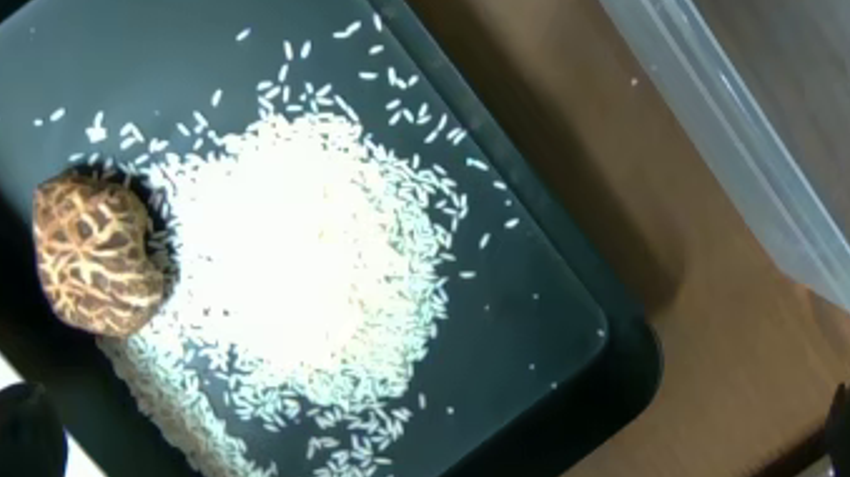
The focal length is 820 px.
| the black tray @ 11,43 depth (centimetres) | 31 |
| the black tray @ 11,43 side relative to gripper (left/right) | left |
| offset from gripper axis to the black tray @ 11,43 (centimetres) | 17 to the left and 3 down |
